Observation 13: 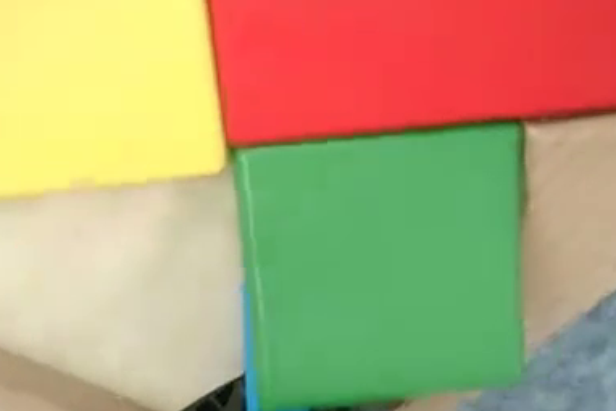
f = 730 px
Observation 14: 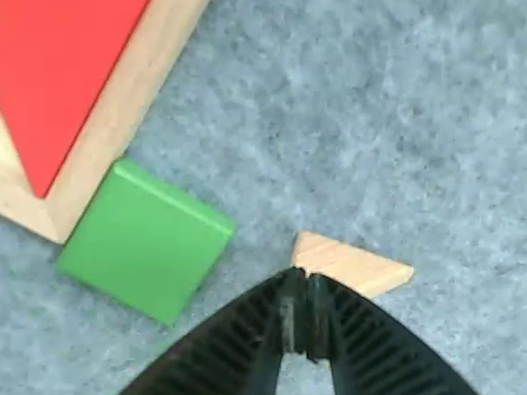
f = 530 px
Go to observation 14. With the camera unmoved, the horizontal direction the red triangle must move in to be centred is right.
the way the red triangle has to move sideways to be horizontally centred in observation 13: left.
